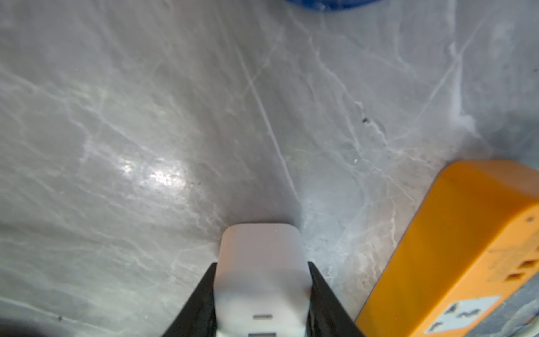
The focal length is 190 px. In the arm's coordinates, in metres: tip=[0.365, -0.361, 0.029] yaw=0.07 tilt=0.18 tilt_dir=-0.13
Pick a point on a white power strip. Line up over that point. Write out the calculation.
White power strip: at (260, 245)
Spot straight below the gripper: (263, 272)
Gap right in the picture ~ -0.001 m
Gap up in the picture ~ 0.022 m
Picture right, in the arm's axes = (cos(yaw), sin(yaw)) = (cos(0.07), sin(0.07)) = (0.998, 0.070)
Picture up, in the arm's axes = (-sin(yaw), cos(yaw)) = (-0.070, 0.998)
Move = gap right * picture right + gap up * picture up = -0.001 * (0.998, 0.070) + 0.022 * (-0.070, 0.998) = (-0.003, 0.022) m
Target = tip + move = (0.365, -0.361) + (-0.003, 0.022) = (0.362, -0.339) m
Distance to move = sqrt((-0.003)**2 + 0.022**2) = 0.022 m
Lined up before the move (within 0.02 m)? 0.022 >= 0.02, so no
